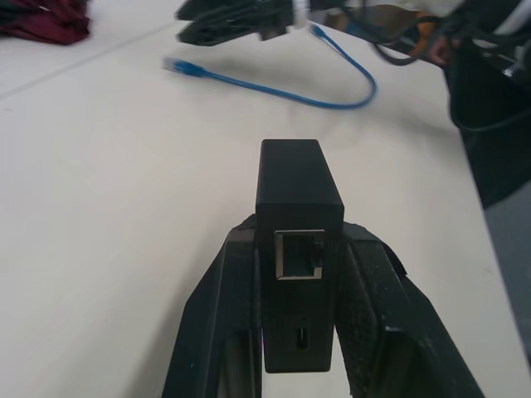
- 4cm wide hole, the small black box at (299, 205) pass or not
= yep
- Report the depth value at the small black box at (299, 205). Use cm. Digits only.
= 7.2
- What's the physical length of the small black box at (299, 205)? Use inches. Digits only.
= 2.8
